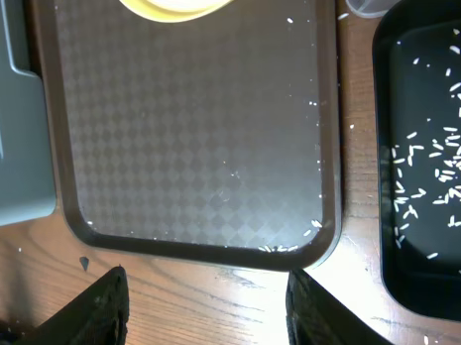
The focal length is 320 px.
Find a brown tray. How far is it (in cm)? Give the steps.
Location: (193, 102)
Edges: (184, 23), (184, 258)
Size in pixels = 258 - 23 = 235 px
True size ≈ 21.4 cm
Depth = focal length * true size / size in pixels = 320 * 21.4 / 235 = 29.1 cm
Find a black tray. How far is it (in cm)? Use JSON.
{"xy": [425, 283], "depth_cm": 22.0}
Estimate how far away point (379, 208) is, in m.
0.220
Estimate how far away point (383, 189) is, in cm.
22.0
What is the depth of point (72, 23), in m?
0.337
